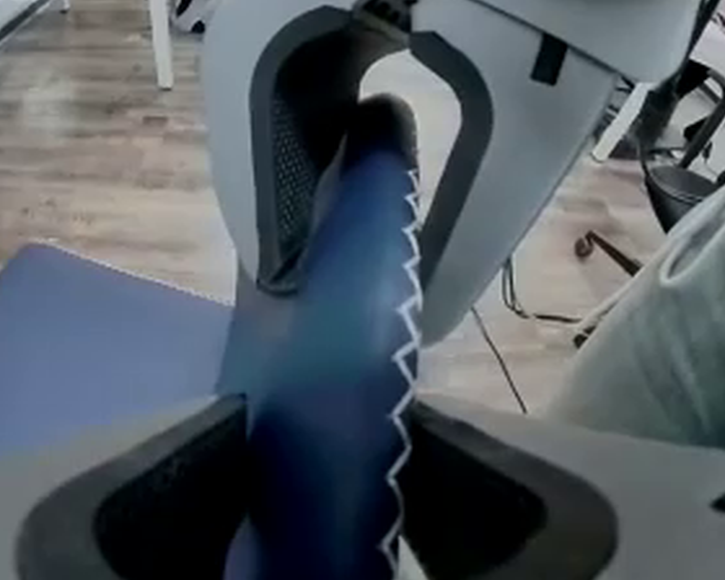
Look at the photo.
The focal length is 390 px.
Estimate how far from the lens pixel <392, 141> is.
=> Approx. 0.130 meters
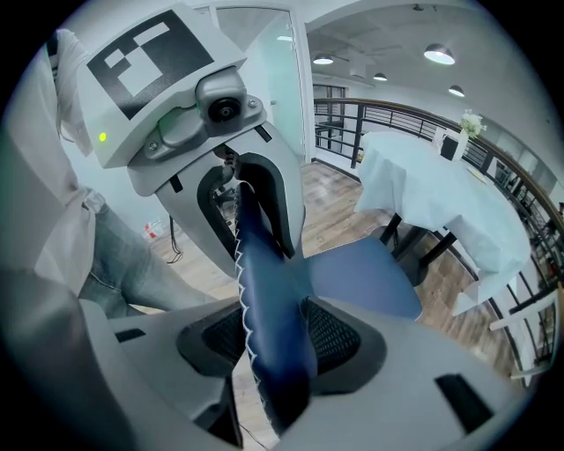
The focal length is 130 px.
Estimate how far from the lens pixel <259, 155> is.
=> Approx. 0.107 meters
